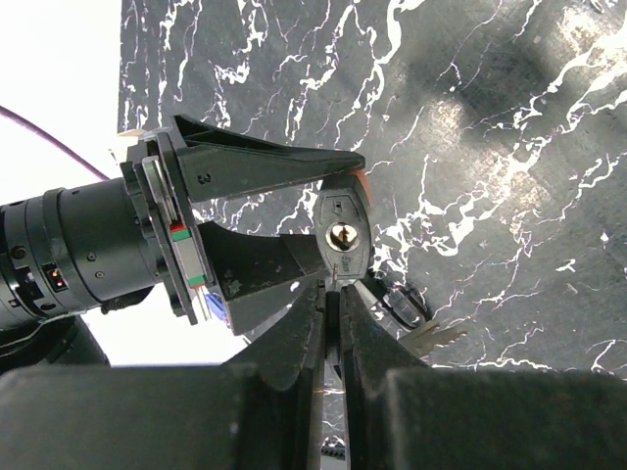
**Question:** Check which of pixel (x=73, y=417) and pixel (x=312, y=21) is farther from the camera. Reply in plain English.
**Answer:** It would be pixel (x=312, y=21).

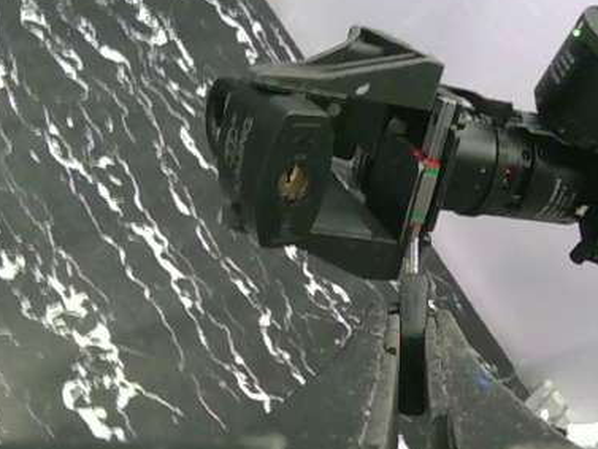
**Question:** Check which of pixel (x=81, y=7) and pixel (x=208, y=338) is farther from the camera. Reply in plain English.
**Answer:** It would be pixel (x=81, y=7).

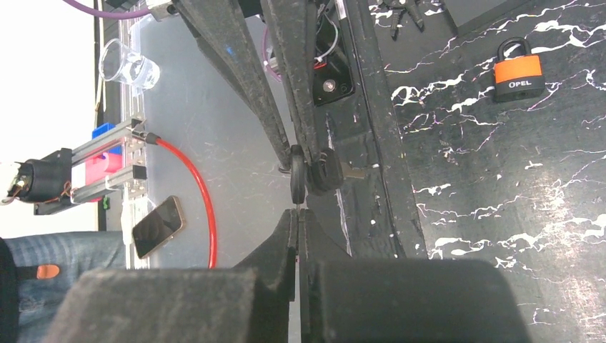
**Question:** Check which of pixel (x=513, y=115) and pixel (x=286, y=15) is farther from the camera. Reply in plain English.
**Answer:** It would be pixel (x=513, y=115).

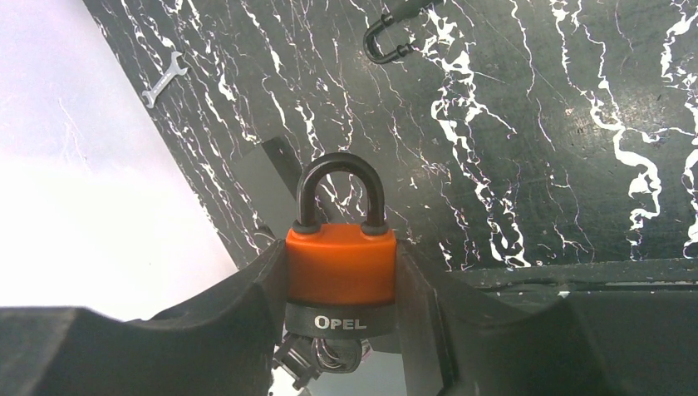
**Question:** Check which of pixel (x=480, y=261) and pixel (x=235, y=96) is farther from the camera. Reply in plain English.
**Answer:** It would be pixel (x=235, y=96).

